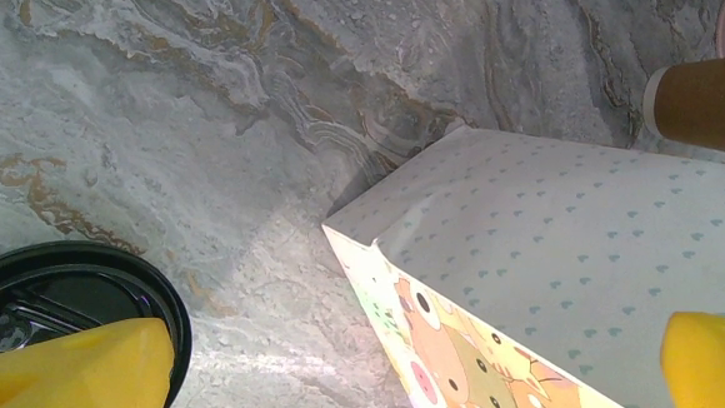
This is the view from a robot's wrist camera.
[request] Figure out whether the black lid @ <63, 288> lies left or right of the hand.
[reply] left
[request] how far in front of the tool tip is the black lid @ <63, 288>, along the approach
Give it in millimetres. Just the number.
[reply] 80
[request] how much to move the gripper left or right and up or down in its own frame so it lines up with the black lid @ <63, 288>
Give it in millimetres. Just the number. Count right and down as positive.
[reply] -137, 57
